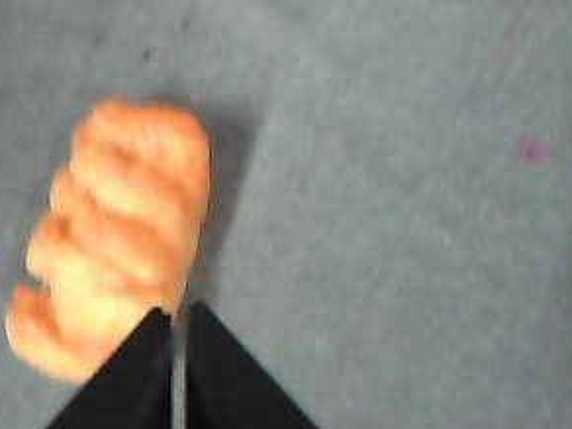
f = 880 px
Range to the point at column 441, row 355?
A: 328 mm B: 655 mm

A

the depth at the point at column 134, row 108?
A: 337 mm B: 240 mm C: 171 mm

A

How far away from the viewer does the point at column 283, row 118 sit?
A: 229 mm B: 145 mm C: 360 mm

C

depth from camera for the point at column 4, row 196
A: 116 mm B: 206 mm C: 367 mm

C

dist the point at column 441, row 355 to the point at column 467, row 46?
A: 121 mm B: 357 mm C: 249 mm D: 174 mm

A

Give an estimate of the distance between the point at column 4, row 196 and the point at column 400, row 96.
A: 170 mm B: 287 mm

A

